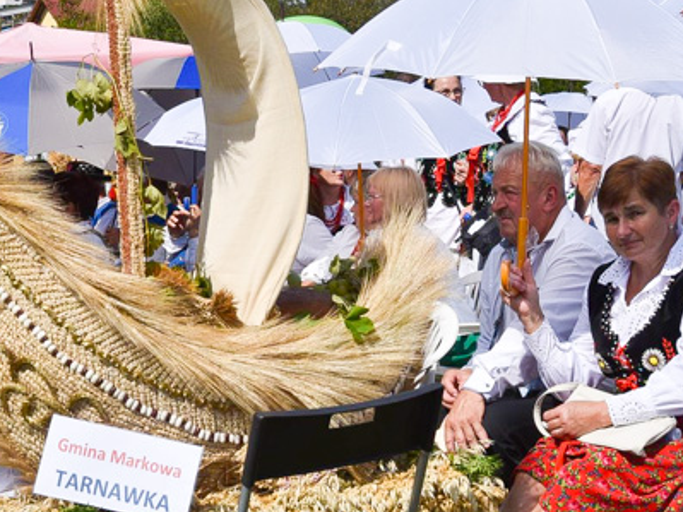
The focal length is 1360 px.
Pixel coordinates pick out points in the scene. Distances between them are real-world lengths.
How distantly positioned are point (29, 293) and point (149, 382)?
0.32 m

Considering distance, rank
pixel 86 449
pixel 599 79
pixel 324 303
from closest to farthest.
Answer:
pixel 86 449, pixel 324 303, pixel 599 79

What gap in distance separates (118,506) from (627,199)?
1782mm

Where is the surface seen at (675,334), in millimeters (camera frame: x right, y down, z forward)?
(939, 221, 3827)

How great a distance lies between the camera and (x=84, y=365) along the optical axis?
290cm

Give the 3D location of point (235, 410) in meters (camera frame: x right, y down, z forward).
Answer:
(-0.23, 0.34, 3.04)

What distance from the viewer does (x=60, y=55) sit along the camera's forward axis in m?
11.3

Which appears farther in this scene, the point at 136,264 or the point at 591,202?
the point at 591,202

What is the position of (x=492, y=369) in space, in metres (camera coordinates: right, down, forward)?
(0.47, 0.35, 4.24)

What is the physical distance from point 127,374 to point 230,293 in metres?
0.42

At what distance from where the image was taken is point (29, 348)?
9.52 feet

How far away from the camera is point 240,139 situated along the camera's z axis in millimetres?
3321

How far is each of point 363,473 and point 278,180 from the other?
0.75 m

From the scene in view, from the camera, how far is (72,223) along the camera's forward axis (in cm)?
310

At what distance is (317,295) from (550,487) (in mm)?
952

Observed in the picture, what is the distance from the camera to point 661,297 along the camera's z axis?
3877mm

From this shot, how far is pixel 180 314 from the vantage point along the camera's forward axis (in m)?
3.11

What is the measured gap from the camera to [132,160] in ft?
10.5

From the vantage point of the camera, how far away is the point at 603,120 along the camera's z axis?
17.2 ft

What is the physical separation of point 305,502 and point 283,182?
759 millimetres

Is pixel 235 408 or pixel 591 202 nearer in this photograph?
pixel 235 408

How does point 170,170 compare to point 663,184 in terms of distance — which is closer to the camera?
point 663,184

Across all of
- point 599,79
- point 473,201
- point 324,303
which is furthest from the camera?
point 473,201
